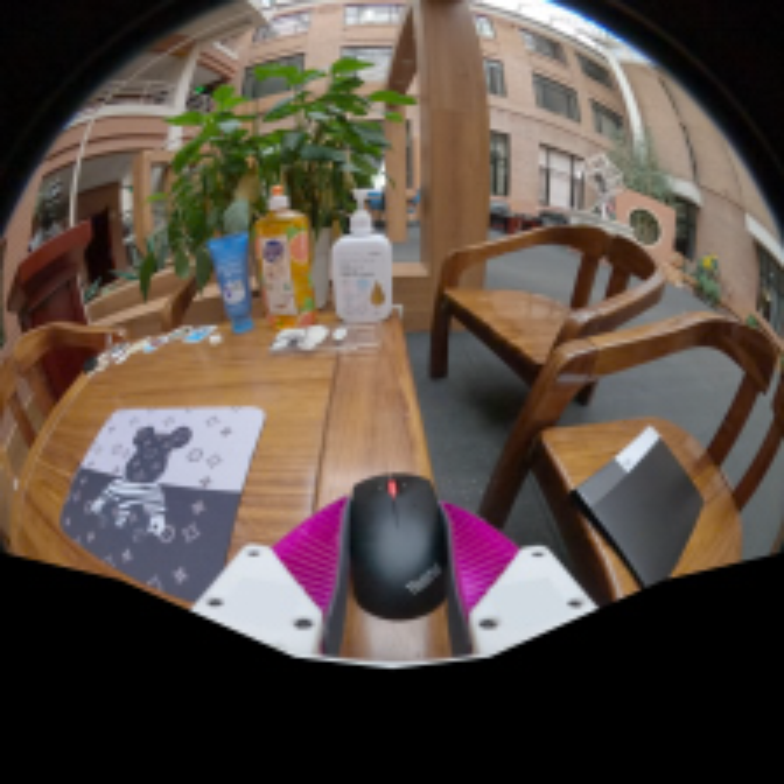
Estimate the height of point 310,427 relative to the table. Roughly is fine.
0cm
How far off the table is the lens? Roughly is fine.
19cm
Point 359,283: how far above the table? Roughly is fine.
6cm
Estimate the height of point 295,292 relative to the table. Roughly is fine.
6cm
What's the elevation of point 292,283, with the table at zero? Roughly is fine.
7cm
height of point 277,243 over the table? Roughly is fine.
14cm
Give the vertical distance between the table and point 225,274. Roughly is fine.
10cm
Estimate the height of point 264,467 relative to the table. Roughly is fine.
0cm
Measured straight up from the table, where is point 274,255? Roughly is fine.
12cm
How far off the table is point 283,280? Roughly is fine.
8cm
